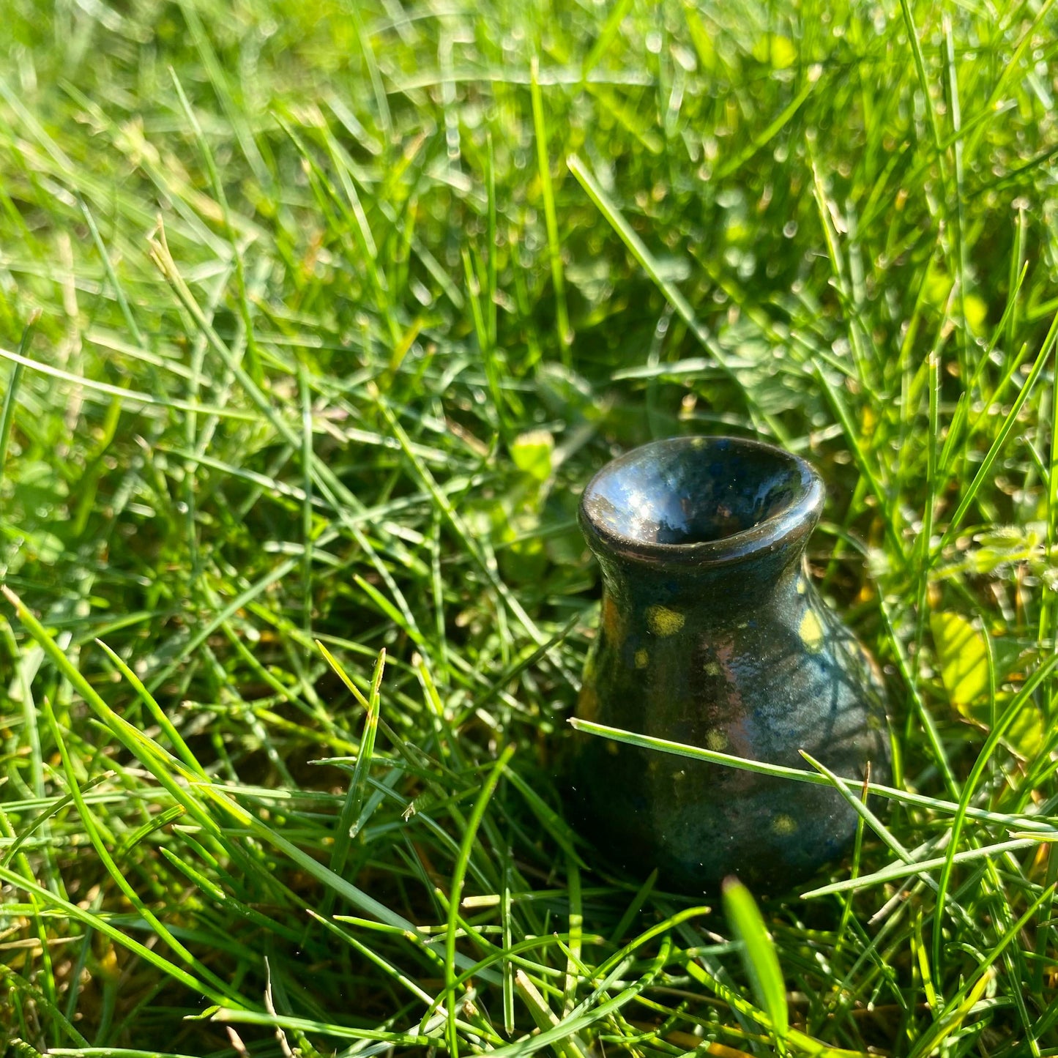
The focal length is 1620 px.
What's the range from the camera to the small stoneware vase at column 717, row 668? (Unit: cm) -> 20.2 cm.
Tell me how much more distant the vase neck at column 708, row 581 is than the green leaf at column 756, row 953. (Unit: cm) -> 4.1 cm.
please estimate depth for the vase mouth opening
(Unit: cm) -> 21.5 cm.
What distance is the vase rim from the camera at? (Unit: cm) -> 19.1 cm.
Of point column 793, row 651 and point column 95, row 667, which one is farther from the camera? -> Point column 95, row 667.
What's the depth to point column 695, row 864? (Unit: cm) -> 21.0 cm.
